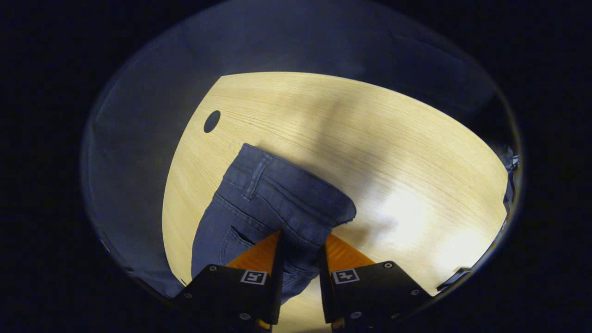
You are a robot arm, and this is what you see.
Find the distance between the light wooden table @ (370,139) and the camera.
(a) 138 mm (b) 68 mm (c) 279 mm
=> (a)
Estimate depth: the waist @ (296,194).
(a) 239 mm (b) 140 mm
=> (b)
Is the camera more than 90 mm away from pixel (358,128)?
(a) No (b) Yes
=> (b)
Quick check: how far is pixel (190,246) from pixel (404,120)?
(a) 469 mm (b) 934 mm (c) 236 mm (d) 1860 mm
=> (a)
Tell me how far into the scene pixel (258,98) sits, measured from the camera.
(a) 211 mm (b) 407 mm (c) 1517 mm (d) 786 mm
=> (a)
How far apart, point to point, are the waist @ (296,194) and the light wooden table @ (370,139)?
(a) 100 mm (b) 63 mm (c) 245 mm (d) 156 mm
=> (a)
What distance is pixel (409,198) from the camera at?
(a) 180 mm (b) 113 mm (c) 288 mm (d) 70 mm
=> (b)
